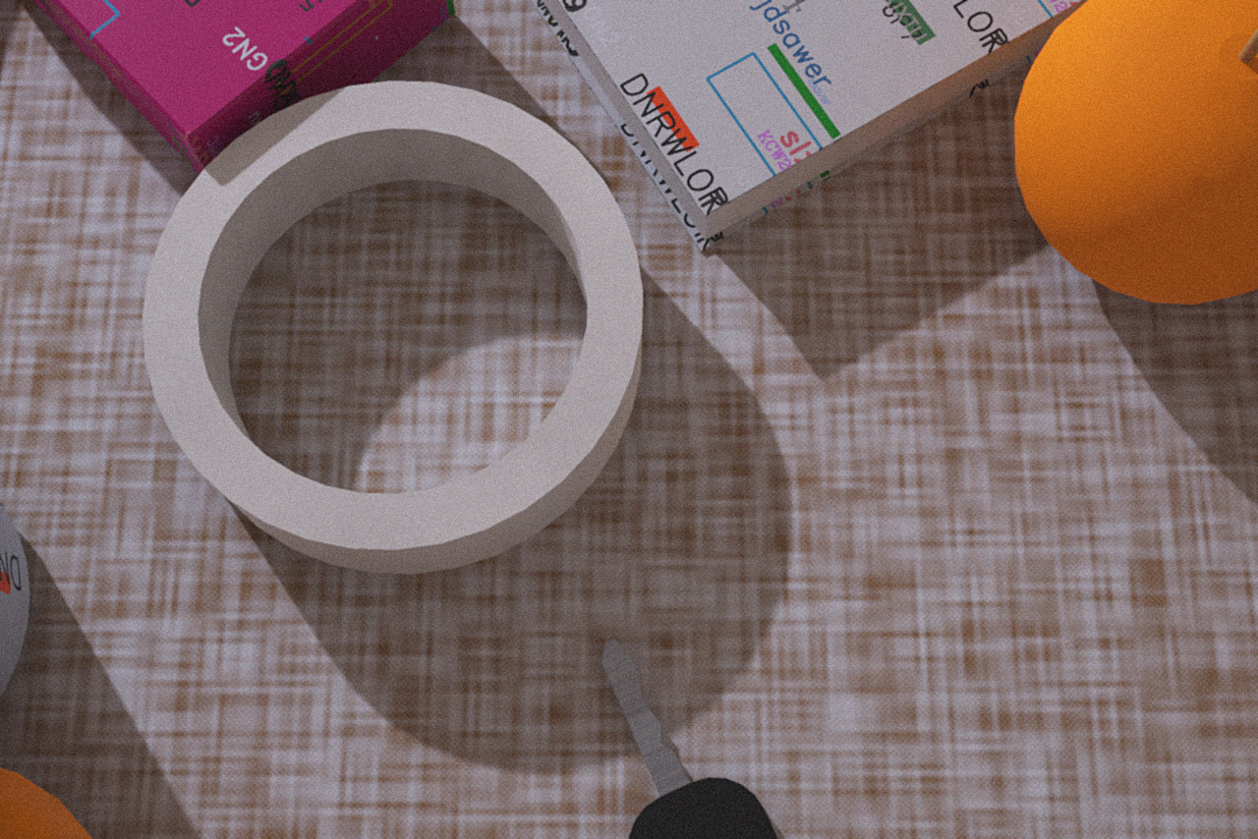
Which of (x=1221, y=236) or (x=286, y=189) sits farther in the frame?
(x=286, y=189)

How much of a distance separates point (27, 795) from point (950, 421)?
0.189 m

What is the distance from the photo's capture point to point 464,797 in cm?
29.9

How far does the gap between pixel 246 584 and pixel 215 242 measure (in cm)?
6.8

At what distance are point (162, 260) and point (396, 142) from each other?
5.3cm

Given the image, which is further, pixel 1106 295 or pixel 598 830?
pixel 1106 295

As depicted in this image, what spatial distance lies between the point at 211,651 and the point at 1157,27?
215 millimetres

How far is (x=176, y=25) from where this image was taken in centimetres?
31.3

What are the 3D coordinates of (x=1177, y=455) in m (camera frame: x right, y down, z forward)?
(0.113, 0.007, 0.318)

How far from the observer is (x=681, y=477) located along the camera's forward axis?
317 mm

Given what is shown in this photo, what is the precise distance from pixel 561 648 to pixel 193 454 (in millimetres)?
80

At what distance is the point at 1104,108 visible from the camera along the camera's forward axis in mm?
282

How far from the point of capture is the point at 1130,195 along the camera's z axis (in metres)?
0.282

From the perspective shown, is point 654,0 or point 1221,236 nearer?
point 1221,236

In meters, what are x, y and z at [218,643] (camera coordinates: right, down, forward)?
(-0.081, 0.044, 0.307)

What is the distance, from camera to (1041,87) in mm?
296

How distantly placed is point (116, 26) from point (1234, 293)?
0.228 m

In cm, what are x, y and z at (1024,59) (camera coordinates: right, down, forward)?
(8.8, -8.0, 34.3)

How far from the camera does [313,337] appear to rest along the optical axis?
32.5 centimetres

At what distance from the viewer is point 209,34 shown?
0.312 m

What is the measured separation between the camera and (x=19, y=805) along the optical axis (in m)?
0.256
